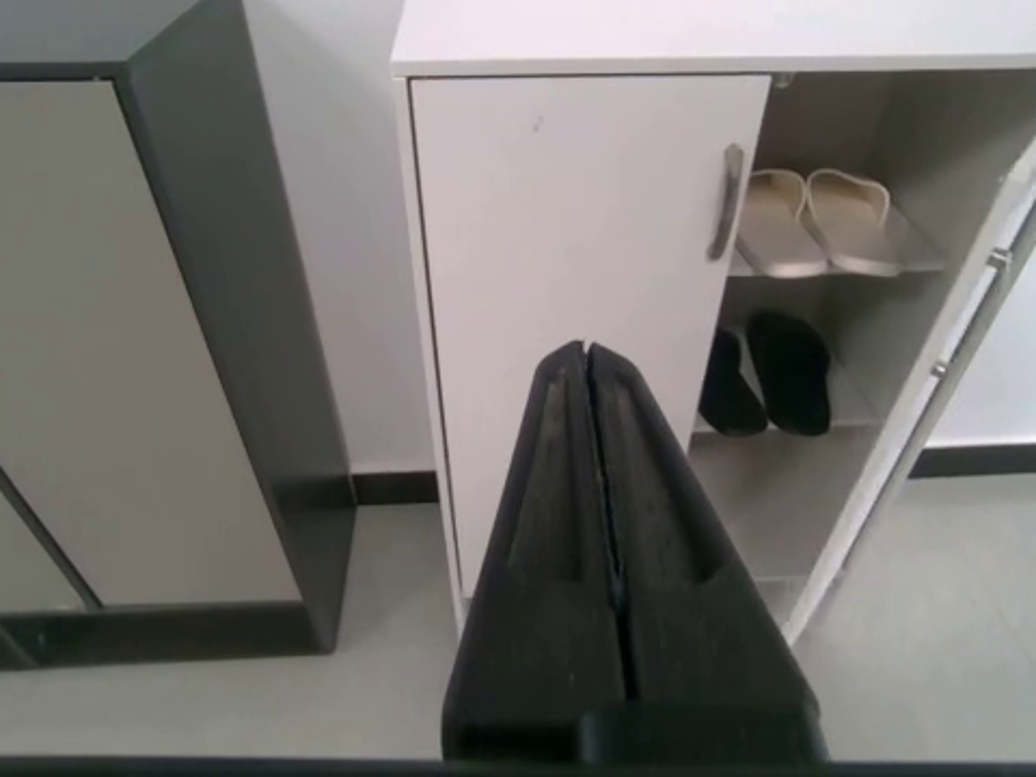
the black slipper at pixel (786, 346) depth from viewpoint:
0.875 metres
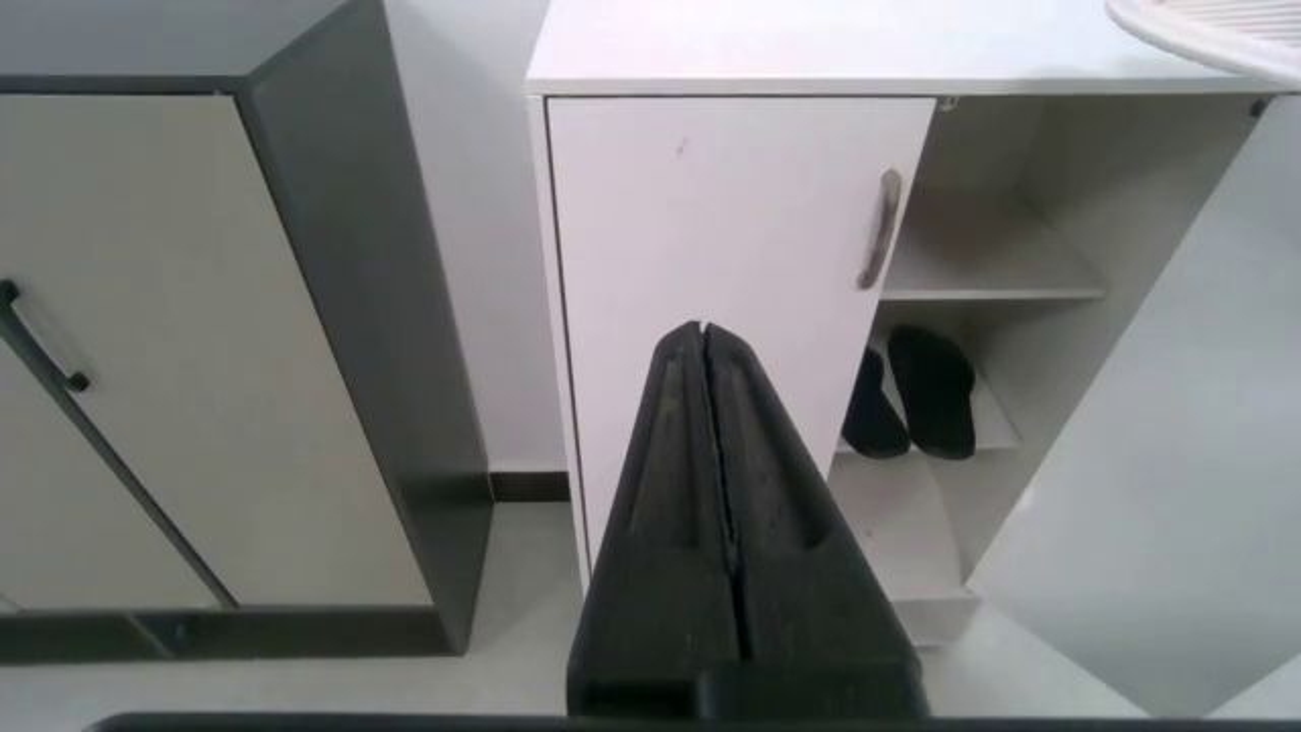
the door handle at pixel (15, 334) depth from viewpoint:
0.523 metres
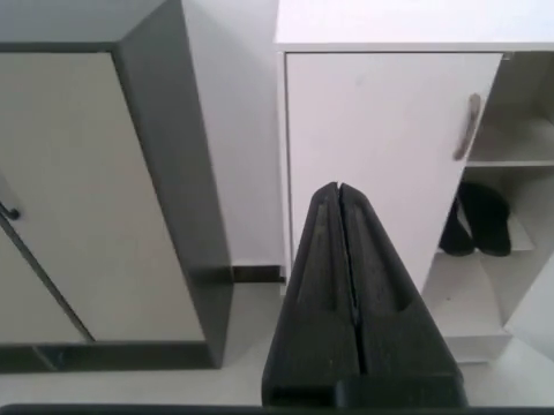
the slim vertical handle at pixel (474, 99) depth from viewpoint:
0.461 metres
